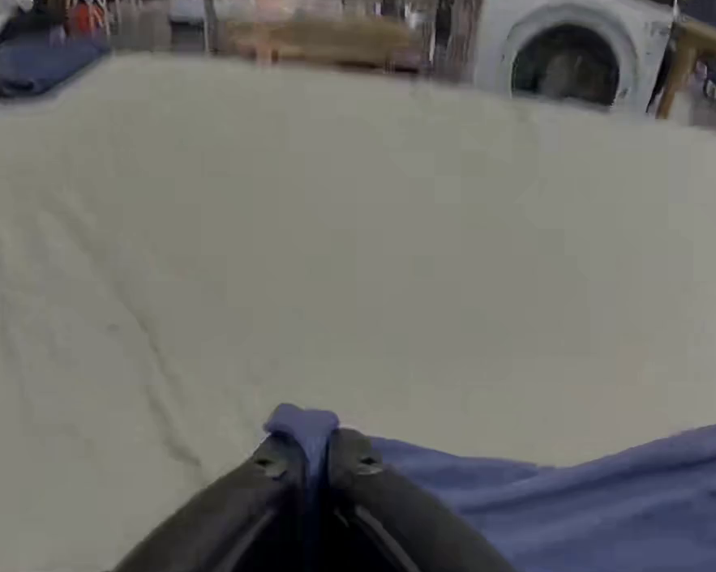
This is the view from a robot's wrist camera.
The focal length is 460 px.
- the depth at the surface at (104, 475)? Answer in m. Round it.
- 0.22 meters
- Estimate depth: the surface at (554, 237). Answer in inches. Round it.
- 17 inches
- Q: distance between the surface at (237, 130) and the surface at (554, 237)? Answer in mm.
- 385 millimeters
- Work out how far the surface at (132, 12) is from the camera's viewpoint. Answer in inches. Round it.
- 134 inches
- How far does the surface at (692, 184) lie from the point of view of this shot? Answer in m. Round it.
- 0.57 meters
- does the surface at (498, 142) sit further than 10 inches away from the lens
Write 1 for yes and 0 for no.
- 1
